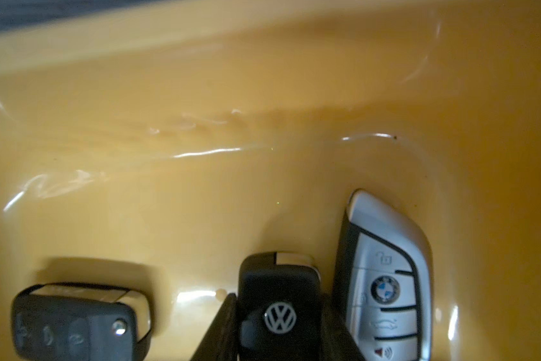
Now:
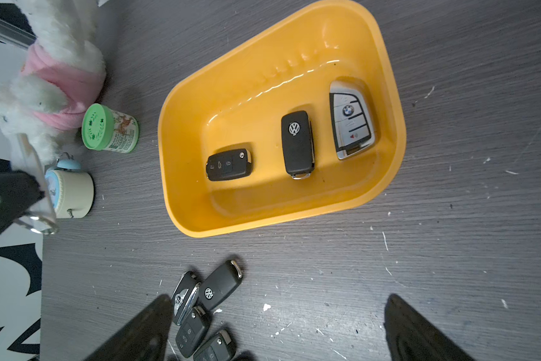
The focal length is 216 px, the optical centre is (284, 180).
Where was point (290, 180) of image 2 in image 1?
out of view
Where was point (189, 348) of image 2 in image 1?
out of view
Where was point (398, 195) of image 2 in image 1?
out of view
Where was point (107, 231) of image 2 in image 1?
out of view
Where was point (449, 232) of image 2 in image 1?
out of view
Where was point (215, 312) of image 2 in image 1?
out of view
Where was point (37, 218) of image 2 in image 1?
out of view
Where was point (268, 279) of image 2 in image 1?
out of view
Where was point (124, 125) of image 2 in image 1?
out of view
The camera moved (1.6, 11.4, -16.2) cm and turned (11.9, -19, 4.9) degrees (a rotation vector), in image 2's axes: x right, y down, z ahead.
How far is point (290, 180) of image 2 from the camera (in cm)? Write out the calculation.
In image 1: out of view, so can't triangulate
Depth by eye ≈ 25.0 cm
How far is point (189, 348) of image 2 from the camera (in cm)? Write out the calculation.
In image 1: out of view, so can't triangulate
Depth by eye ≈ 28.5 cm
